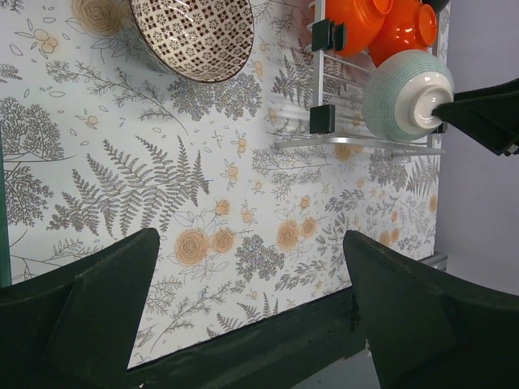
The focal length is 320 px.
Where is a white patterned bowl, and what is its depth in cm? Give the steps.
Pixel: (411, 83)
Opposite edges: (370, 78), (432, 110)
Size in pixels = √((432 - 370)² + (110 - 78)²) = 70 px
True size ≈ 7.9 cm
Depth = focal length × true size / size in pixels = 320 × 7.9 / 70 = 36.1 cm
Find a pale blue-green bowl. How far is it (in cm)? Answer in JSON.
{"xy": [399, 69], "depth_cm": 35.5}
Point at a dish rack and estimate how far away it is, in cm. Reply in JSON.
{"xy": [328, 36], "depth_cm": 33.8}
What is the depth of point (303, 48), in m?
0.426
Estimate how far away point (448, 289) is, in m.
0.077
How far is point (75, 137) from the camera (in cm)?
26.9
